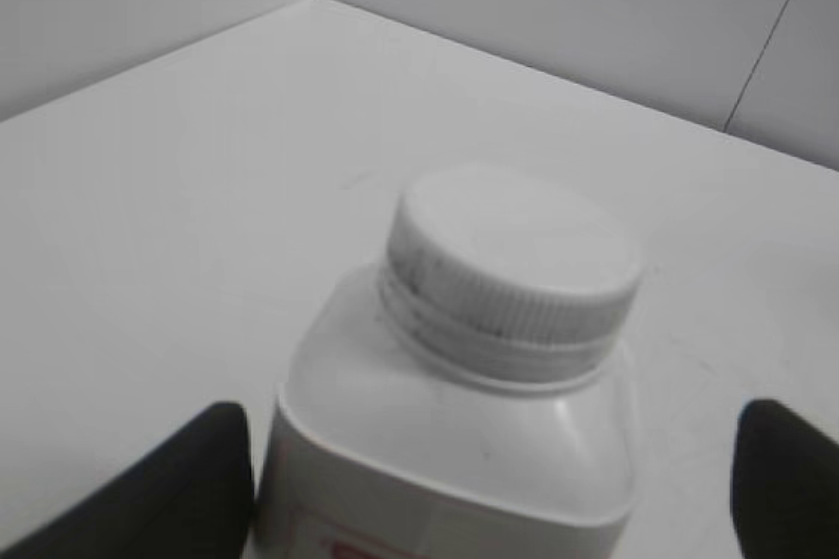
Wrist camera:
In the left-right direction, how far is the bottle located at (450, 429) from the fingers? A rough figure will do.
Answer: Left by 6 mm.
